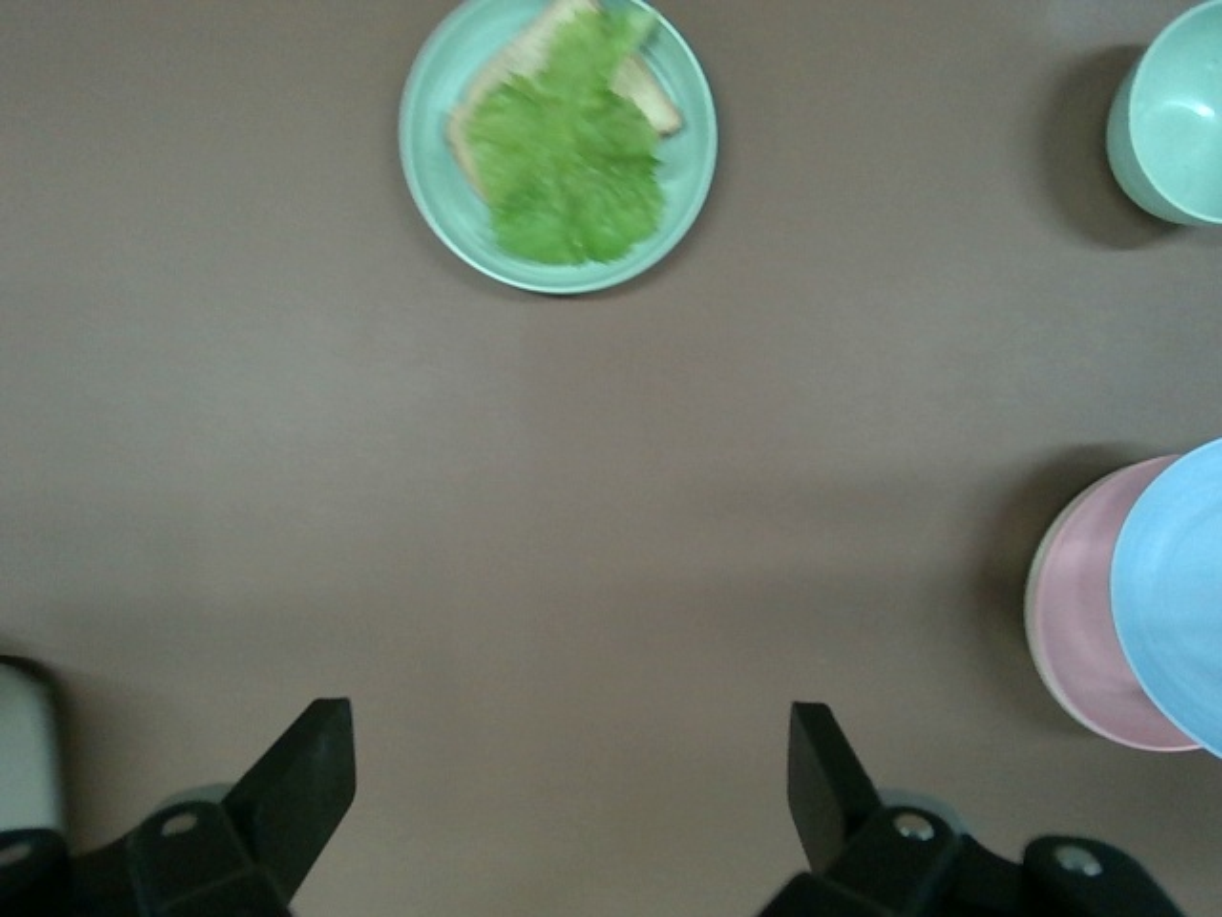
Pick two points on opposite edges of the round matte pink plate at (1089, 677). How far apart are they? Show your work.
True size ≈ 17.3 cm
Edges: (1095, 483), (1116, 740)
Apparent size = √((1116 − 1095)² + (740 − 483)²) = 258 px
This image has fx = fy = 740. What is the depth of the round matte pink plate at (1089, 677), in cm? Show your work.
Distance from the camera = focal length × true size / apparent size = 740 × 17.3 / 258 = 49.6 cm
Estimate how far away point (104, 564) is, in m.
0.502
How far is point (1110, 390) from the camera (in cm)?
50.7
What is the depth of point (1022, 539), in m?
0.513
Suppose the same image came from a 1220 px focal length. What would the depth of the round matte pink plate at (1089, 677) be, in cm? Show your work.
Distance from the camera = focal length × true size / apparent size = 1220 × 17.3 / 258 = 81.8 cm
